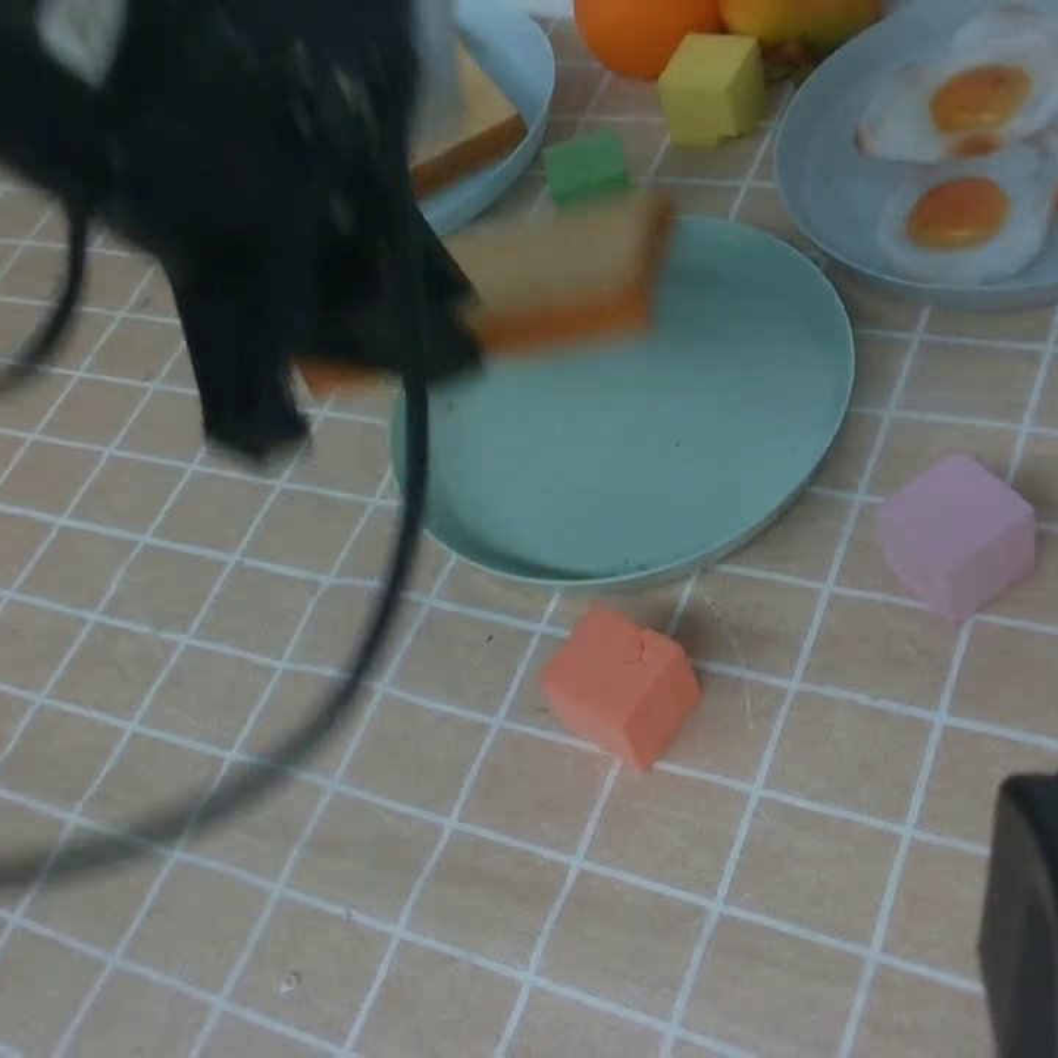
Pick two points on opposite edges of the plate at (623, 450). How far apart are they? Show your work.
Physical size ≈ 17.6 cm
Opposite edges: (460, 556), (836, 296)
Apparent size = √((836 − 460)² + (556 − 296)²) = 457 px
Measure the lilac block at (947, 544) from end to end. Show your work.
Physical size ≈ 4.6 cm
Opposite edges: (900, 579), (1017, 493)
Apparent size = √((1017 − 900)² + (579 − 493)²) = 145 px
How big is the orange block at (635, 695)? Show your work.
Physical size ≈ 4.7 cm
Opposite edges: (563, 645), (680, 726)
Apparent size = √((680 − 563)² + (726 − 645)²) = 142 px
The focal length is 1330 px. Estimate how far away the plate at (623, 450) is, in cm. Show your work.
Distance from the camera = focal length × physical size / apparent size = 1330 × 17.6 / 457 = 51.2 cm
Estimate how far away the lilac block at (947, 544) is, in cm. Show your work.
Distance from the camera = focal length × physical size / apparent size = 1330 × 4.6 / 145 = 42.2 cm
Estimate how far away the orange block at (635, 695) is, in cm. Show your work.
Distance from the camera = focal length × physical size / apparent size = 1330 × 4.7 / 142 = 44.0 cm
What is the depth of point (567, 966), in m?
0.41
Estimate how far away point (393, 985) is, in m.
0.43
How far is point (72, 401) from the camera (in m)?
0.65
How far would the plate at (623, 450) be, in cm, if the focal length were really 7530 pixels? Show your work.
Distance from the camera = focal length × physical size / apparent size = 7530 × 17.6 / 457 = 290.0 cm
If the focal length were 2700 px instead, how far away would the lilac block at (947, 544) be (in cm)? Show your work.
Distance from the camera = focal length × physical size / apparent size = 2700 × 4.6 / 145 = 85.7 cm
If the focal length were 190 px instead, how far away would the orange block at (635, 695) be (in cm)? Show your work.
Distance from the camera = focal length × physical size / apparent size = 190 × 4.7 / 142 = 6.3 cm
